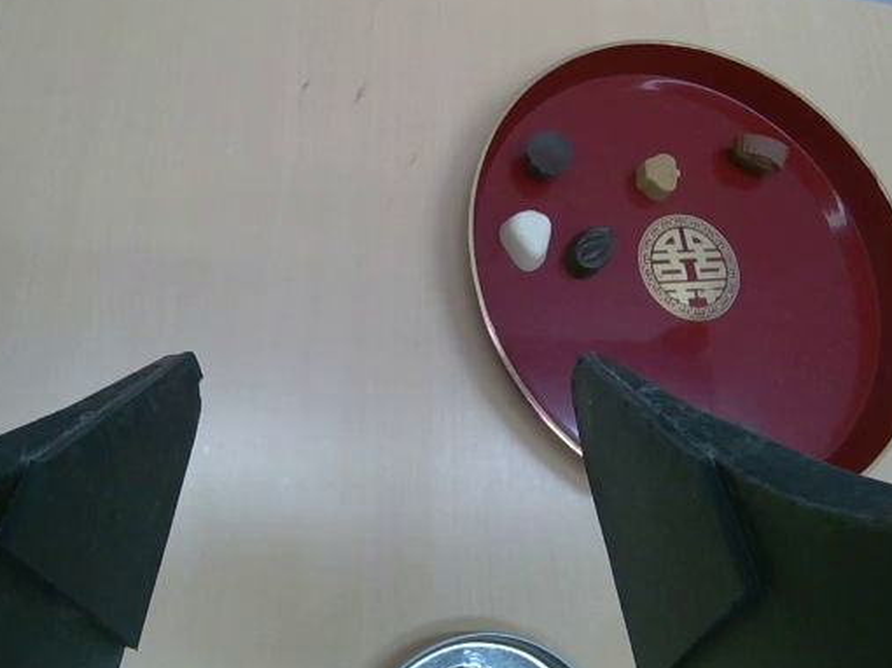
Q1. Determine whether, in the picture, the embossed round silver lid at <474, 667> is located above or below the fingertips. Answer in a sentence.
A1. The embossed round silver lid at <474, 667> appears below the fingertips in the picture.

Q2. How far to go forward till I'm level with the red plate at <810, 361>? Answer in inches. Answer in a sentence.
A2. The forward distance from the fingertips along the approach axis to the red plate at <810, 361> is 6.0 inches.

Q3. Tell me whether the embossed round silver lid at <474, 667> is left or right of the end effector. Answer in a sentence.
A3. To reach the embossed round silver lid at <474, 667>, the hand has to go right.

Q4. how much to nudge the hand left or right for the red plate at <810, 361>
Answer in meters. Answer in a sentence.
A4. To be in line with the red plate at <810, 361>, the fingertips should slide 0.256 meters right.

